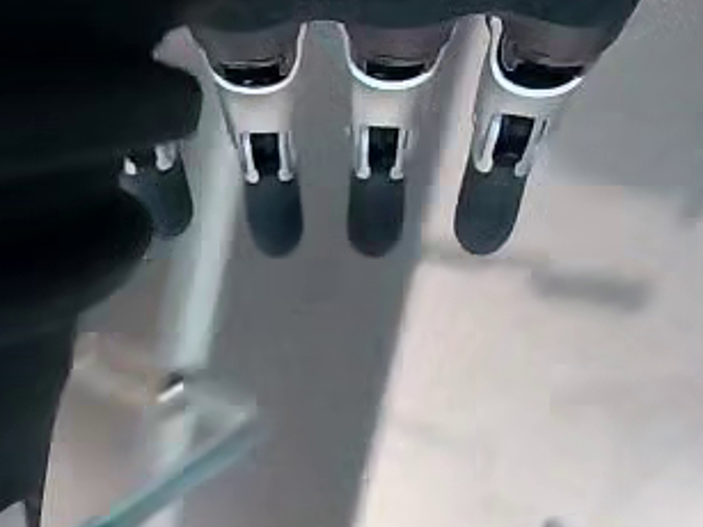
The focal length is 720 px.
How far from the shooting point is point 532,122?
151 millimetres

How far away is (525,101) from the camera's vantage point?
142 mm

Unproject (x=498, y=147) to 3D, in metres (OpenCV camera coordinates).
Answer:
(0.030, -0.023, 0.160)

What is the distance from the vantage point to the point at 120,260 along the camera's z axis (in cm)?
7.5

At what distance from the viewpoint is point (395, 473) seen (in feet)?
1.98

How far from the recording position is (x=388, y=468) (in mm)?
606

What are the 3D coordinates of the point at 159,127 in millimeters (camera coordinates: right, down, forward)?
(-19, -13, 74)

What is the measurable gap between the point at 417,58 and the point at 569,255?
1.519 feet

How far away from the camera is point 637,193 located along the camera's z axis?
0.57 metres

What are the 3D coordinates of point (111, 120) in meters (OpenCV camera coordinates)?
(-0.022, -0.013, 0.068)

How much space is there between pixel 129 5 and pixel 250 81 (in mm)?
87

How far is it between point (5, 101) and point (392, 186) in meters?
0.15

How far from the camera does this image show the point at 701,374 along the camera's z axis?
549mm

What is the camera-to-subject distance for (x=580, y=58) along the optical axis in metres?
0.12

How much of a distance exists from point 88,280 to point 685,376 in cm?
56.0

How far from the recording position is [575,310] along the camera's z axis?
0.58m

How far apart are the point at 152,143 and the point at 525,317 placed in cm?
53.8
